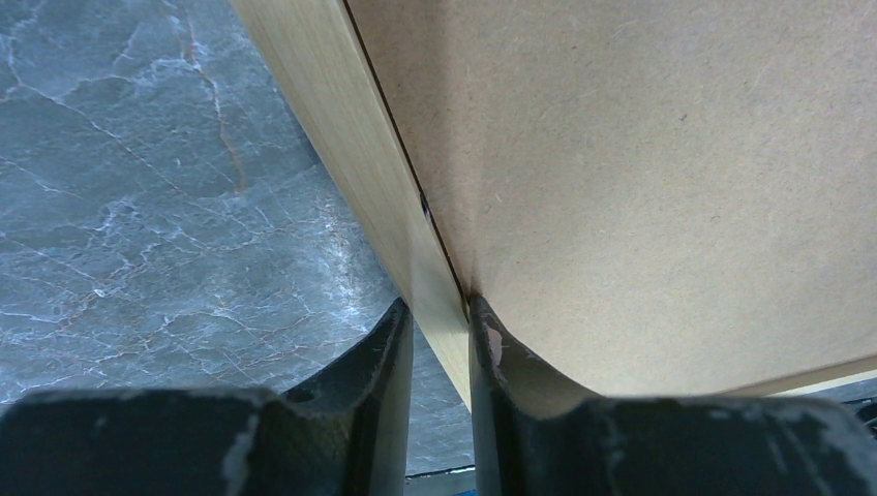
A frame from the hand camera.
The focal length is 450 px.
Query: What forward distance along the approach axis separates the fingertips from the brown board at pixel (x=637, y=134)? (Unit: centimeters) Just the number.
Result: 1.2
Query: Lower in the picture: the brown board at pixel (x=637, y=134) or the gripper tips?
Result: the gripper tips
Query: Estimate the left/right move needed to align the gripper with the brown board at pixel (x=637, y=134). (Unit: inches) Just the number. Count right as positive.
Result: 2.0
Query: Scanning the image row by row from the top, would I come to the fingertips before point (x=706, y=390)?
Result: yes
